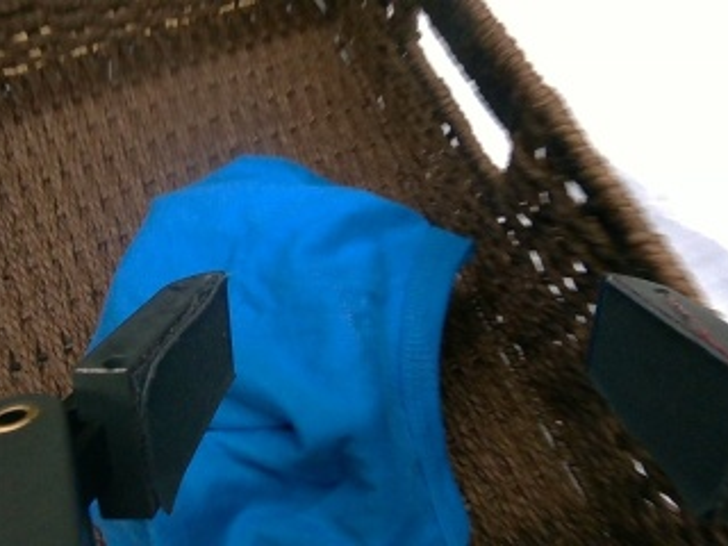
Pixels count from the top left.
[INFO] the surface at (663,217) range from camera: 9.7 inches
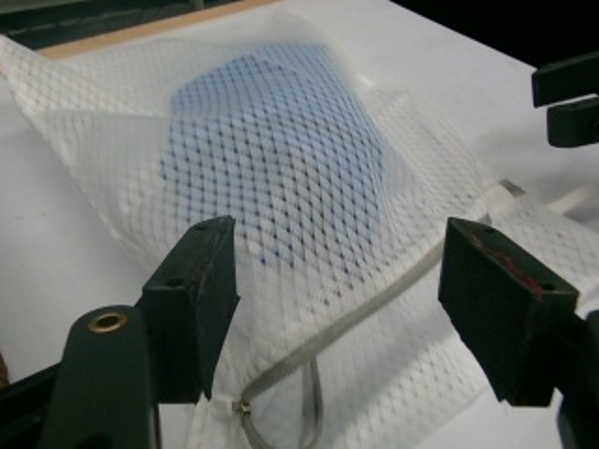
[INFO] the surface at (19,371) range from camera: 7.3 inches
